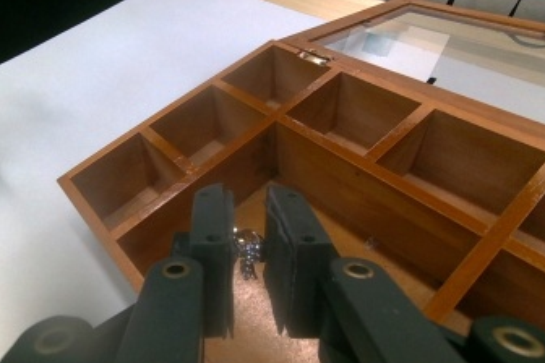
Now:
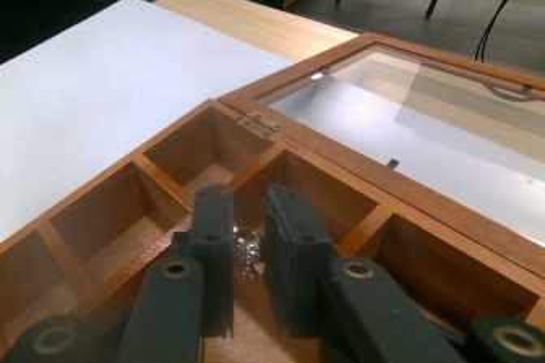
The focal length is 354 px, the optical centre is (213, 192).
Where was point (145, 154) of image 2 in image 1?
[222, 79]
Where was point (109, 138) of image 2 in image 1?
[173, 85]
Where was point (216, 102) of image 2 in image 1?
[277, 42]
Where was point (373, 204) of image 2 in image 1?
[415, 106]
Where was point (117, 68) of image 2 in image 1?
[173, 32]
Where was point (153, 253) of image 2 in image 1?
[240, 143]
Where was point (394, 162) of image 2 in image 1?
[433, 79]
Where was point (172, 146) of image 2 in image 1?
[241, 77]
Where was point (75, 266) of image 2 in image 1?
[177, 153]
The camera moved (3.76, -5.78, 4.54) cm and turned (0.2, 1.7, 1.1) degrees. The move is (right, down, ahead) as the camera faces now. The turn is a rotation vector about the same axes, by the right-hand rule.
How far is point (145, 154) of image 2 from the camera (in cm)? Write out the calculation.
Same point in image 1: (222, 79)
Lens distortion: small
Without the rotation = (222, 79) rotated by (-0.2, -1.7, -1.1) degrees = (209, 80)
Parallax in y = 80 − 154 = -74 px
Pixels from centre = 80 − 192 = -112 px
Depth = (focal length × move down − pixels from centre × move ahead) / parallax = (354 × (-5.78) − (-112) × 4.54) / (-74) = (-2046.12 − (-508.48)) / (-74) = -1537.64 / (-74) = 20.8 cm
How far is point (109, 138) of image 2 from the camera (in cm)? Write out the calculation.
Same point in image 1: (173, 85)
Lens distortion: small
Without the rotation = (173, 85) rotated by (-0.2, -1.7, -1.1) degrees = (160, 87)
Parallax in x = 160 − 109 = 51 px
Pixels from centre = 160 − 213 = -53 px
Depth = (focal length × move right − pixels from centre × move ahead) / parallax = (354 × 3.76 − (-53) × 4.54) / 51 = (1331.04 − (-240.62)) / 51 = 1571.66 / 51 = 30.8 cm
